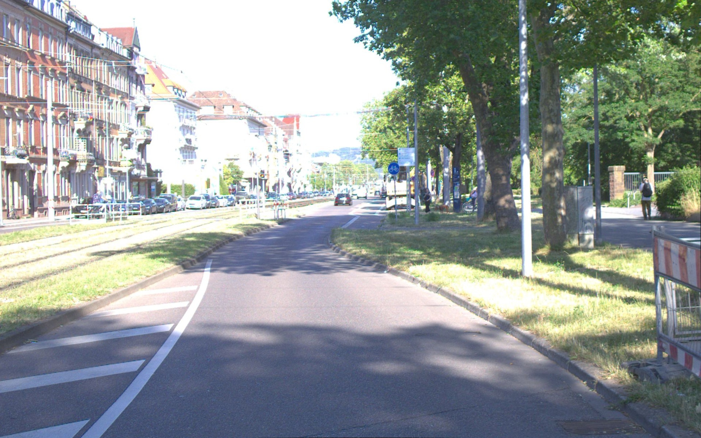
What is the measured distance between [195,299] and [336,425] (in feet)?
39.6

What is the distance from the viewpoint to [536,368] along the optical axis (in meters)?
11.5

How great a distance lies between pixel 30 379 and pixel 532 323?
5749 mm

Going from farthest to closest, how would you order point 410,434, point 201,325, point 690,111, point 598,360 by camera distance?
1. point 690,111
2. point 201,325
3. point 598,360
4. point 410,434

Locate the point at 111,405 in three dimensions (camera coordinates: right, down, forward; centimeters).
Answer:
(-181, 145, 958)

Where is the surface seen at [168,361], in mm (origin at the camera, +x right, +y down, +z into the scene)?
(-1764, 1434, 12313)

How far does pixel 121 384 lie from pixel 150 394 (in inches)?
31.8

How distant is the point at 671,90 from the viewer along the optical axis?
2746 inches

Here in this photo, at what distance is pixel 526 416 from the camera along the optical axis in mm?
8922

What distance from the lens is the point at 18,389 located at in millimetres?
10437

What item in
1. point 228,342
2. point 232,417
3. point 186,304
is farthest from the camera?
point 186,304

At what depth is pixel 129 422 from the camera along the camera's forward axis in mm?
8794

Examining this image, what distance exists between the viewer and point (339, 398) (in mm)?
9824

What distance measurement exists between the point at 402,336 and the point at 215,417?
227 inches

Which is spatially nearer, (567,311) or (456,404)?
(456,404)

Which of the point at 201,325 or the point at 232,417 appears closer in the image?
the point at 232,417

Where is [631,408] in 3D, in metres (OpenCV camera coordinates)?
(1.98, 1.35, 8.77)

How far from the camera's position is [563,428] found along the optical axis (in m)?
8.39

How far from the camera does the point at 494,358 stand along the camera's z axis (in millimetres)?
12287

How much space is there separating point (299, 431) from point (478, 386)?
2452mm

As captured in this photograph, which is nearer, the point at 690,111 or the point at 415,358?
the point at 415,358

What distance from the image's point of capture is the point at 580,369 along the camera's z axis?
10748 mm

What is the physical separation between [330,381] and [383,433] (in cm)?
248
